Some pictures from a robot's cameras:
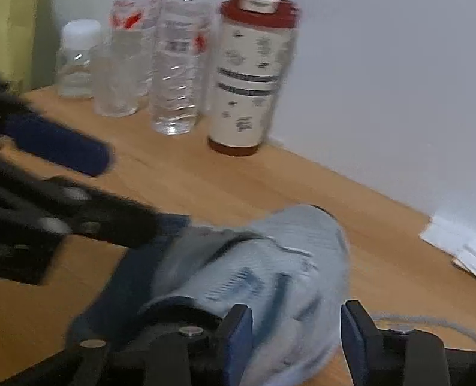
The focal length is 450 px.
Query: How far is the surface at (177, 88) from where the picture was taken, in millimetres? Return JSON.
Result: {"result_mm": 530}
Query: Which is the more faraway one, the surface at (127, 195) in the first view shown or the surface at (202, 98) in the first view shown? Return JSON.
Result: {"result": "surface at (202, 98) in the first view shown"}
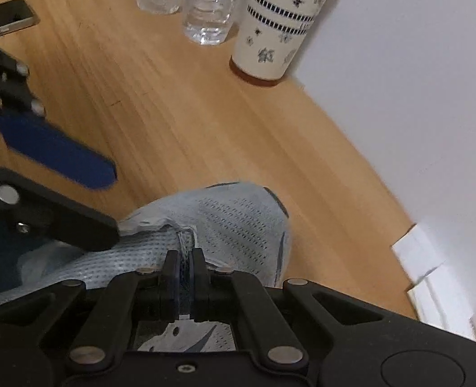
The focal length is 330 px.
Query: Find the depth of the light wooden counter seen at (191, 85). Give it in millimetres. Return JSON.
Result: {"result_mm": 336}
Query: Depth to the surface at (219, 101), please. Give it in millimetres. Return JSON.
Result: {"result_mm": 335}
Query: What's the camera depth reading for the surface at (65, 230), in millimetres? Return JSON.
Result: {"result_mm": 111}
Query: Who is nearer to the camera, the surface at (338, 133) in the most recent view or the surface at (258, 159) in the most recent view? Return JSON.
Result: {"result": "surface at (258, 159) in the most recent view"}
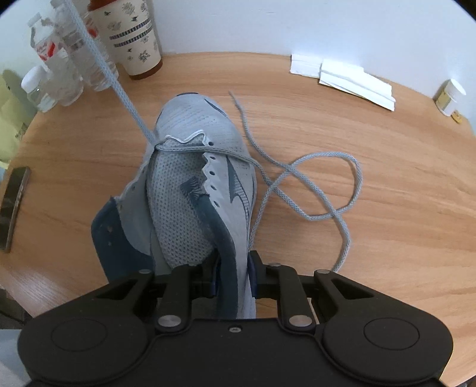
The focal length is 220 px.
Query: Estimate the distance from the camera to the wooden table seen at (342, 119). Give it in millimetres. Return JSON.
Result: {"result_mm": 245}
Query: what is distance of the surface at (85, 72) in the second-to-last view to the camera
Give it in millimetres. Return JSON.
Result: {"result_mm": 302}
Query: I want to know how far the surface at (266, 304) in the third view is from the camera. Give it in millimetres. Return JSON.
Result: {"result_mm": 176}
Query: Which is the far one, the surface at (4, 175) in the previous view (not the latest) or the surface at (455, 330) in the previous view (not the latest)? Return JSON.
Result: {"result": "surface at (455, 330) in the previous view (not the latest)"}
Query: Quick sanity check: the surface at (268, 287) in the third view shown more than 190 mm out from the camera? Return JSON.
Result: {"result": false}
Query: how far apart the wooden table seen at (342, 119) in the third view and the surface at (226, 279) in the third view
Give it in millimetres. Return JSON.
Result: {"result_mm": 248}
